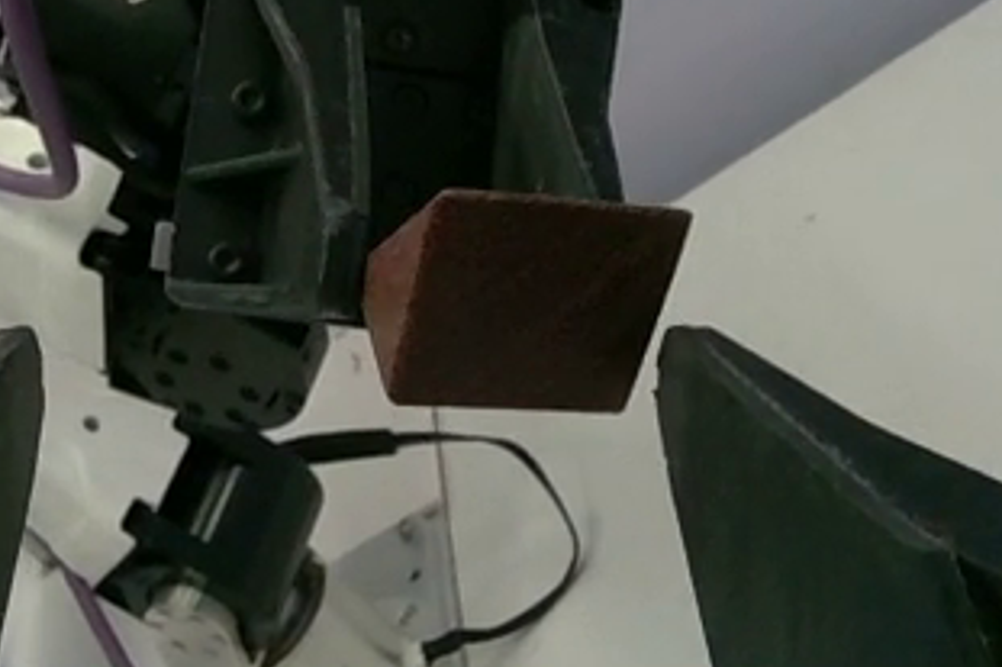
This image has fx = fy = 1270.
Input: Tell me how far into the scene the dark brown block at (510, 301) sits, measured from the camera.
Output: 13.9 centimetres.
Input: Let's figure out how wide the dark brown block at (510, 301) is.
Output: 3.5 centimetres.
